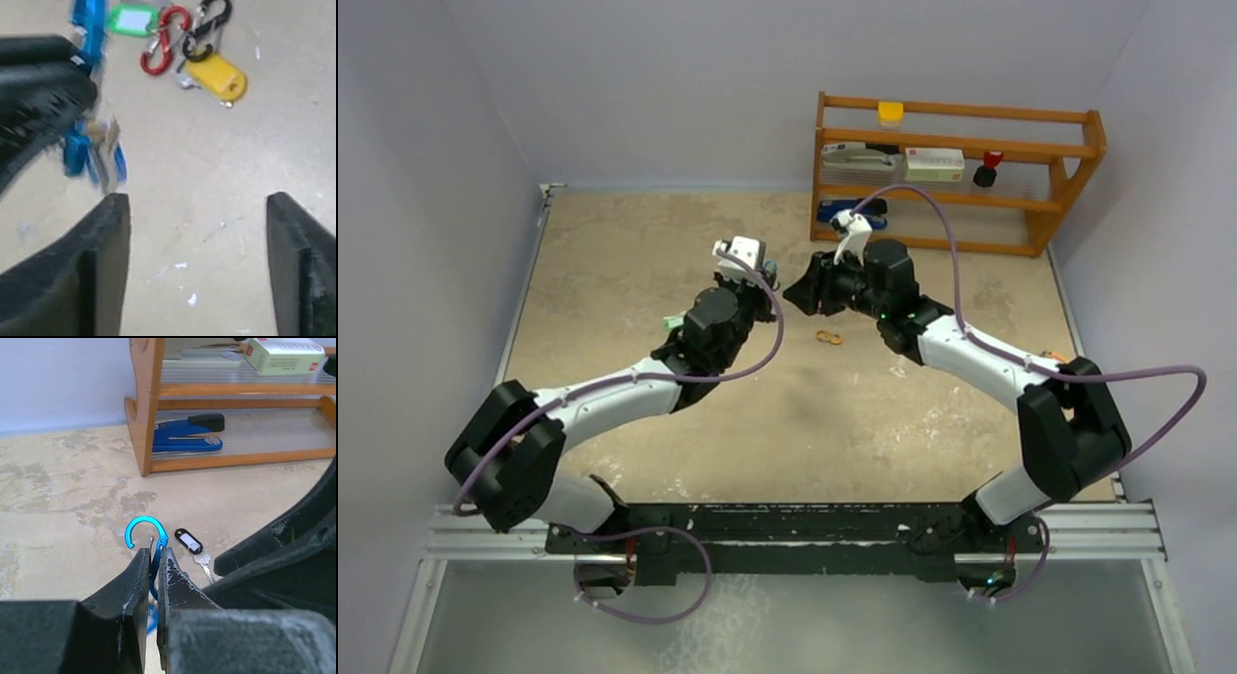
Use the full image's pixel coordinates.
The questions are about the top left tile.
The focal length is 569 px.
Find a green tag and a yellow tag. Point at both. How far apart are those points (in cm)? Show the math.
Green tag: at (130, 19), depth ≈ 41.5 cm
Yellow tag: at (214, 77), depth ≈ 36.6 cm
Gap in the image plane ≈ 7.7 cm
Depth gap = 41.5 - 36.6 = 4.9 cm
Distance = √(gap in the image plane² + depth gap²) = √(7.7² + 4.9²) = 9.1 cm
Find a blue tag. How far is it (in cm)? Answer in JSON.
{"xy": [85, 150], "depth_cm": 14.5}
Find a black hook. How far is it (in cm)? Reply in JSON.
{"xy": [205, 28], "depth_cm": 37.7}
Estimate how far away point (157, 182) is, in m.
0.371
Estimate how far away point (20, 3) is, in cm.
48.9
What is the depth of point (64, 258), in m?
0.097
